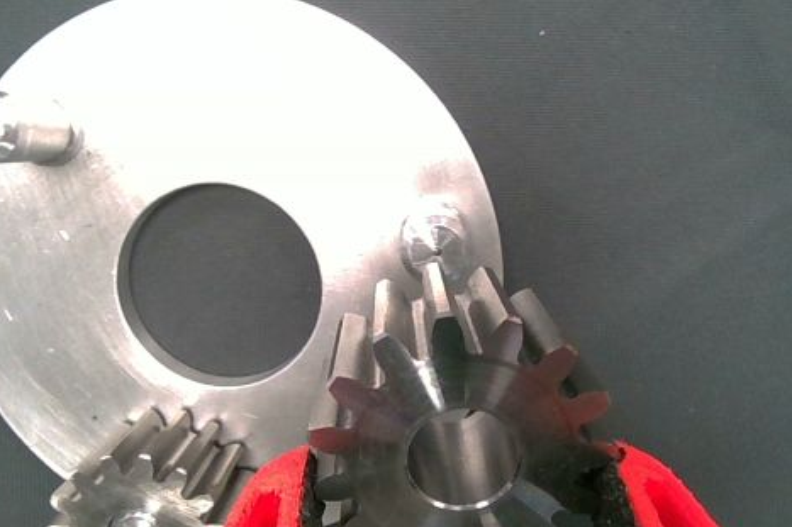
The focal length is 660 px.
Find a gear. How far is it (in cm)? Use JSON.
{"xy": [448, 410], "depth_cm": 8.6}
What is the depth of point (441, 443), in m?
0.092
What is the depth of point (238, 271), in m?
0.171
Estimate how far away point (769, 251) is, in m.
0.165
